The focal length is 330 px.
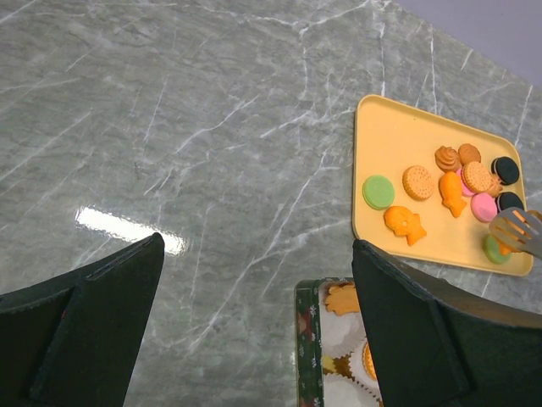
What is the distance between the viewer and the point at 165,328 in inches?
12.43

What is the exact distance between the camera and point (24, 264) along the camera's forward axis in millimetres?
290

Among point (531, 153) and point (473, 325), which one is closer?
point (473, 325)

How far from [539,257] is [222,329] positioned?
392 mm

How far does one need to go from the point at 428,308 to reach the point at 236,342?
288mm

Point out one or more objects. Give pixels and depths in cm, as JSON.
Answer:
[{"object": "tin", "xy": [305, 339], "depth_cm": 33.2}]

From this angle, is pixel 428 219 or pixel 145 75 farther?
pixel 428 219

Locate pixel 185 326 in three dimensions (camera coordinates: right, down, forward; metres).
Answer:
(-0.082, 0.118, 0.322)

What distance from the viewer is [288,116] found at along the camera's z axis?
42.1 cm

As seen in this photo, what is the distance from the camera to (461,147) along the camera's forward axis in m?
0.50

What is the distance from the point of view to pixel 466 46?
0.58 meters

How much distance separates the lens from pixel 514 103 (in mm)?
590

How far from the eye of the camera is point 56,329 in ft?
0.25

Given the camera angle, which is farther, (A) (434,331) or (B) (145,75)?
(B) (145,75)

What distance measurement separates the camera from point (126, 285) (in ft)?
0.37

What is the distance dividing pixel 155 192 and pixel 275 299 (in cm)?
17.0

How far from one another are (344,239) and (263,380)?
181mm

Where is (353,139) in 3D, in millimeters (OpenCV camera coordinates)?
(113, -89, 447)
